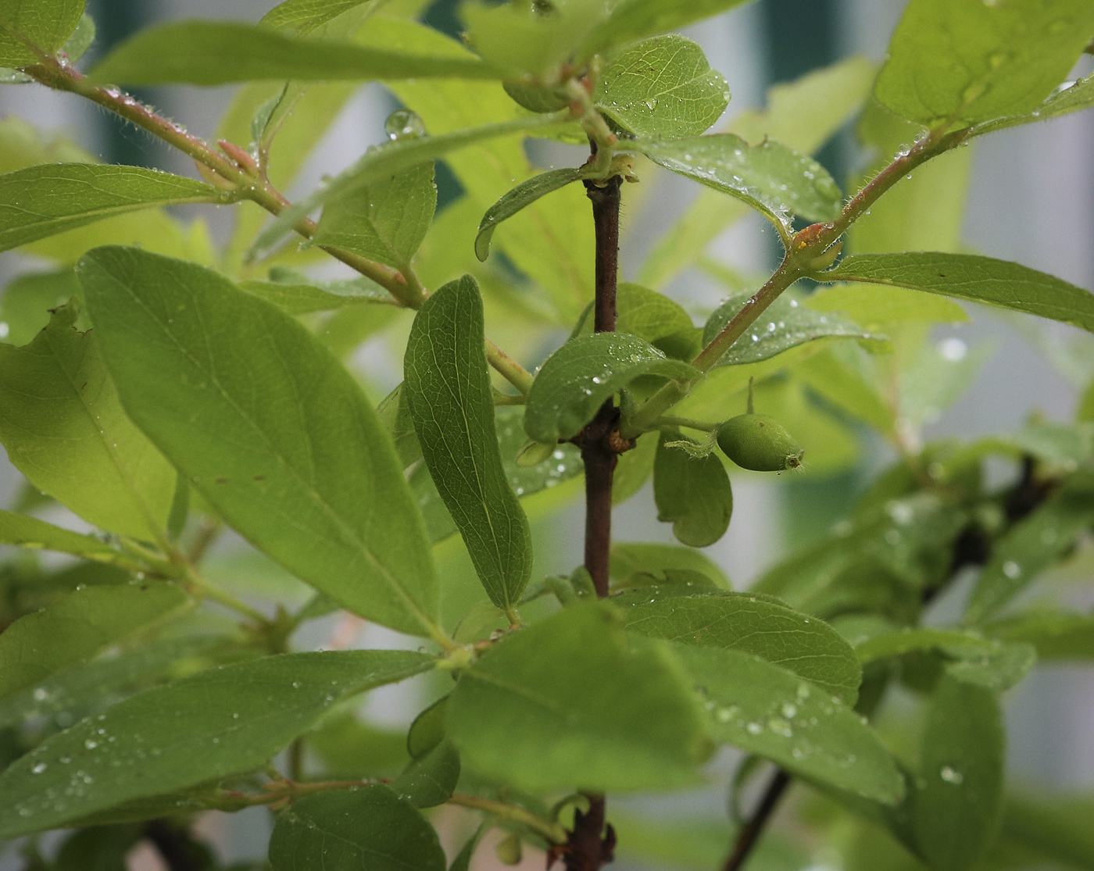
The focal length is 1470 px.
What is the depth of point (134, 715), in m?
0.182
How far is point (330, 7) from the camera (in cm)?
19.6
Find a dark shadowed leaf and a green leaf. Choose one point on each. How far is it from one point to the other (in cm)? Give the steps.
Dark shadowed leaf: pixel (262, 431), depth ≈ 18.1 cm
Green leaf: pixel (259, 57), depth ≈ 15.5 cm
Offset in the image plane ≈ 4.0 cm
Depth offset = 18.1 - 15.5 = 2.6 cm
Straight-line distance = √(offset in the image plane² + depth offset²) = √(4.0² + 2.6²) = 4.8 cm
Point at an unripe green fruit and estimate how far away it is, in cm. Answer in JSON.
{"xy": [758, 444], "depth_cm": 19.1}
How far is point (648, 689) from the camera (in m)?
0.153
